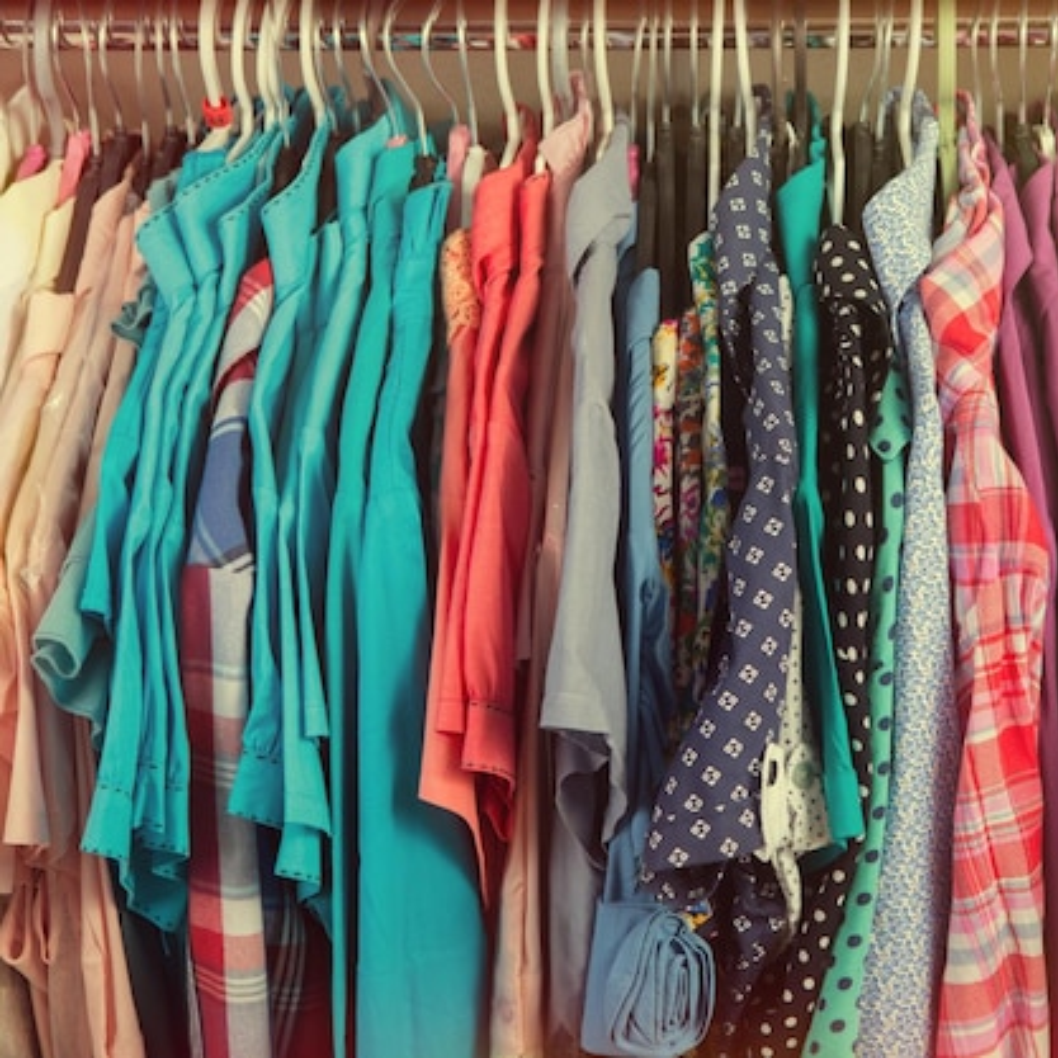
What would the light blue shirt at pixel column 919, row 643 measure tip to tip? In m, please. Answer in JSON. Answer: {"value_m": 0.65}
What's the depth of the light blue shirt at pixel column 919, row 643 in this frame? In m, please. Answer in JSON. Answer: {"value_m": 1.40}
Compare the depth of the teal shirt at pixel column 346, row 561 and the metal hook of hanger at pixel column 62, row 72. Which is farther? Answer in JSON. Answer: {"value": "metal hook of hanger"}
